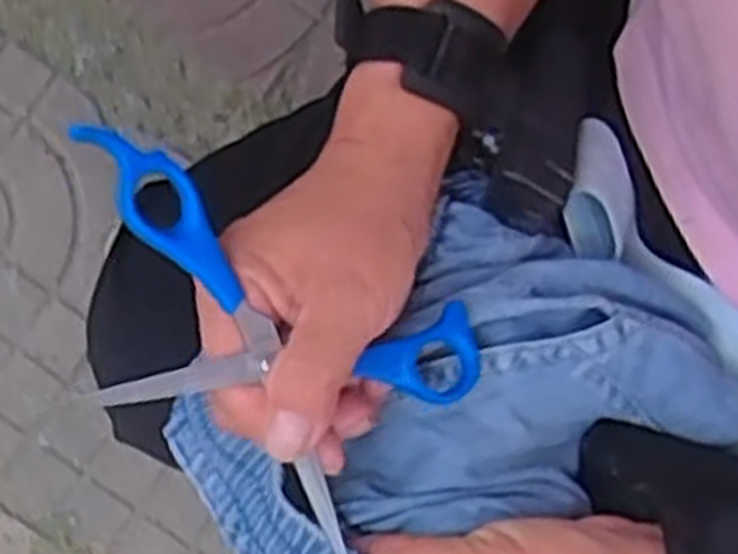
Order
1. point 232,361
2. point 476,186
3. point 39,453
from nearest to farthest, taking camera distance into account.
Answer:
point 232,361 < point 476,186 < point 39,453

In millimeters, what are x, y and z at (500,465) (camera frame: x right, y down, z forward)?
(47, 68, 412)

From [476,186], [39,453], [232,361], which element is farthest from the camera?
[39,453]

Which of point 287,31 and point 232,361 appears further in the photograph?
point 287,31

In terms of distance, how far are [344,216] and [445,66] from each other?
66mm

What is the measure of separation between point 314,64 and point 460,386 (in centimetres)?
54.3

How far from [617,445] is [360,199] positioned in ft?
0.47

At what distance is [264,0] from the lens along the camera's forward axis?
91.5cm

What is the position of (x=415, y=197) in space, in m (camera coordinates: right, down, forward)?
(0.015, -0.027, 0.392)

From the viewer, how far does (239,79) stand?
2.971 feet

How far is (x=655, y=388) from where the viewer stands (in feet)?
1.42

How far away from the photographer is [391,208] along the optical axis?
0.39 meters

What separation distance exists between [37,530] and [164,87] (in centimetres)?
36.1

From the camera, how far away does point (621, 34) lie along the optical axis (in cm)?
51.2

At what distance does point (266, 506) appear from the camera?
39.9 cm

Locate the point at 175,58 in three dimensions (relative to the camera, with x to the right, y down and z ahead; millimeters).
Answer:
(-155, -174, 905)

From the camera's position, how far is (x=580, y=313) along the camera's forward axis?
16.86 inches

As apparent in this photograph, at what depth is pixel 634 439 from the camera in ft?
1.45

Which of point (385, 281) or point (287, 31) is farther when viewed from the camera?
point (287, 31)

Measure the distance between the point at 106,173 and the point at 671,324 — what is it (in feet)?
1.82

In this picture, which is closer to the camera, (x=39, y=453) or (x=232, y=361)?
(x=232, y=361)

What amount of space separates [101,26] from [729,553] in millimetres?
692

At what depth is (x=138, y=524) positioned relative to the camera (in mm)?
853
